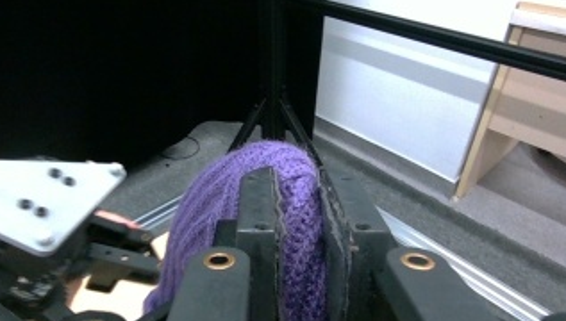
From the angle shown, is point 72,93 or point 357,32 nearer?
point 72,93

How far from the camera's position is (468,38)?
951 millimetres

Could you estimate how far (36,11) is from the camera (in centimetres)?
108.8

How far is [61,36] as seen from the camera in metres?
1.174

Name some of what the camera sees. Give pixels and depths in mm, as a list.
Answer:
- knit [297, 229]: 100 mm

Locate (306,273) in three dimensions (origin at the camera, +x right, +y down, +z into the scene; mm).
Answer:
(6, 28, 95)

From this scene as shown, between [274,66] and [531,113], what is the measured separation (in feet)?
2.810

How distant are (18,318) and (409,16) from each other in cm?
144.3

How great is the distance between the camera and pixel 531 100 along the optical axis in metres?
1.220

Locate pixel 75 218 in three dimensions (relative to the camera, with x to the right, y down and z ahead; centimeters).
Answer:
(-9.9, 2.8, 17.9)

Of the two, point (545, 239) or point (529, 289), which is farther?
point (545, 239)

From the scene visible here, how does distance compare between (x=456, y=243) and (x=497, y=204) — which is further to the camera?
(x=497, y=204)

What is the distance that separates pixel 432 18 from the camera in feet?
4.334

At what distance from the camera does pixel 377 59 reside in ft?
5.060

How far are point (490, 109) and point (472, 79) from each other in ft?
0.381

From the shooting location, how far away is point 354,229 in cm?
7.7

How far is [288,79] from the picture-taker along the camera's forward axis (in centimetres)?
154.8
